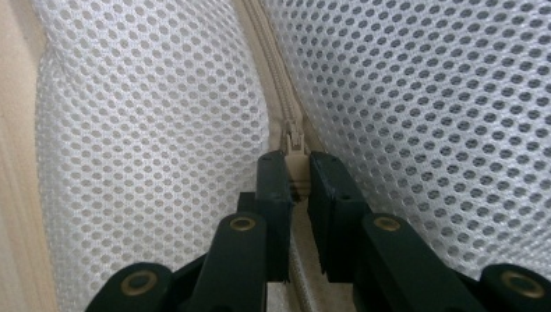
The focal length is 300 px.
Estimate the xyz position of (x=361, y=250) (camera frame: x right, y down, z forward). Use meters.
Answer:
(0.019, 0.021, 0.066)

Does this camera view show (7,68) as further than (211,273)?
Yes

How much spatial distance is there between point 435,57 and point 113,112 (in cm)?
9.2

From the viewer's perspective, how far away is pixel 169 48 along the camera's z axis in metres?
0.09

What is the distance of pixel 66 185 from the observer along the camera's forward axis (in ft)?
0.29

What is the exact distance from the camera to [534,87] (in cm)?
7.6

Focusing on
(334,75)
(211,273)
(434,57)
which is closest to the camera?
(211,273)

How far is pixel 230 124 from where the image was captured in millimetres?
97

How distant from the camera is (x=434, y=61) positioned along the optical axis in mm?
84

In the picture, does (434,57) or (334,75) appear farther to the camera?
(334,75)

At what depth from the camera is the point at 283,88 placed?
10.4 centimetres

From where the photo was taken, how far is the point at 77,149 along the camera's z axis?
3.44 inches

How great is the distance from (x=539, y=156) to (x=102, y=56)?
0.12 meters

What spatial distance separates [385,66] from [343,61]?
1.4 centimetres

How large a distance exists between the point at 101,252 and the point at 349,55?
9.4 cm

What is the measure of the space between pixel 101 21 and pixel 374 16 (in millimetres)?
79

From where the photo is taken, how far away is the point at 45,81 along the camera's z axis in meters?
0.09

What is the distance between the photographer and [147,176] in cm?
9.2

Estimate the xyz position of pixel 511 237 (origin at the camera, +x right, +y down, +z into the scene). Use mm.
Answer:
(62, 22, 81)

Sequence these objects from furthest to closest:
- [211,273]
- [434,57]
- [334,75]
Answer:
[334,75] → [434,57] → [211,273]

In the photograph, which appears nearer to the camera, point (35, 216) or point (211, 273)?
point (211, 273)

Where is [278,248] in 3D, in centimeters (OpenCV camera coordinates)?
(0.1, 2.2, 7.2)
